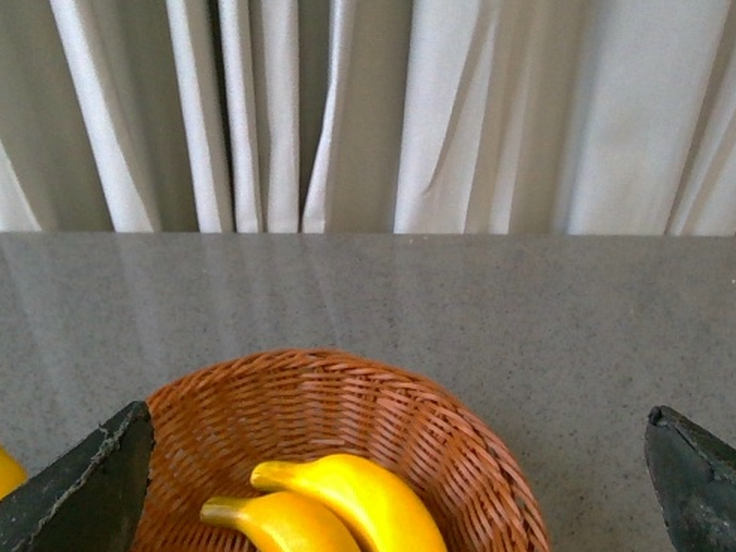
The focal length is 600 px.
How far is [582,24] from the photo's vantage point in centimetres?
54.3

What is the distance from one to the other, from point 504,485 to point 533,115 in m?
0.39

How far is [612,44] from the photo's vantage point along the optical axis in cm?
53.4

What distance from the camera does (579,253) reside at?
0.61 meters

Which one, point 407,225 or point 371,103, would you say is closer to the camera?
point 371,103

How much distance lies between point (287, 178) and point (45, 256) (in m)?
0.27

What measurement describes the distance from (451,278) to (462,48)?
20.7cm

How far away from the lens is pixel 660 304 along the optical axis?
0.54 meters

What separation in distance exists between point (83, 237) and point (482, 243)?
17.17 inches

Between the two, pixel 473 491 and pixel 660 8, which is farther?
pixel 660 8

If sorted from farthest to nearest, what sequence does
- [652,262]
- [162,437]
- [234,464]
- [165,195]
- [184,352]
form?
[165,195] > [652,262] > [184,352] > [234,464] > [162,437]

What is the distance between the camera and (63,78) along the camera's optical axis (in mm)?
599

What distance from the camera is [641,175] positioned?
1.957 ft

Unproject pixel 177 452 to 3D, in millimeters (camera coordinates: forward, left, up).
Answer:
(345, 112, -104)

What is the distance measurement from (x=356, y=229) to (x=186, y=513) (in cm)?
38.3

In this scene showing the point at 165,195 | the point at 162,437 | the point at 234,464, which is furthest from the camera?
the point at 165,195

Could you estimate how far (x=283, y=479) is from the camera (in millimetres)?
328

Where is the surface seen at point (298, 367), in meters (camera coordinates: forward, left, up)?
(0.369, 0.043, -0.057)

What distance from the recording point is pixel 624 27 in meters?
0.52

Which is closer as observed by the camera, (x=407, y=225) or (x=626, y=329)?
(x=626, y=329)

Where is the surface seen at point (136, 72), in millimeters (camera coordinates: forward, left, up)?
(588, 230, 203)

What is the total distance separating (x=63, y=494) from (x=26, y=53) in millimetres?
651

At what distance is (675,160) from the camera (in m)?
0.58
